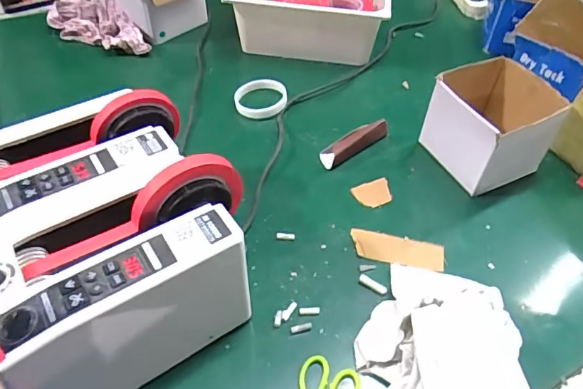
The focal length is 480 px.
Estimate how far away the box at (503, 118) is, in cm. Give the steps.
Edges: (526, 68), (452, 177)
Actual size ≈ 18.8 cm
Apparent size = sqrt((526 - 452)^2 + (177 - 68)^2) = 132 px
Depth = focal length * actual size / apparent size = 480 * 18.8 / 132 = 68.4 cm
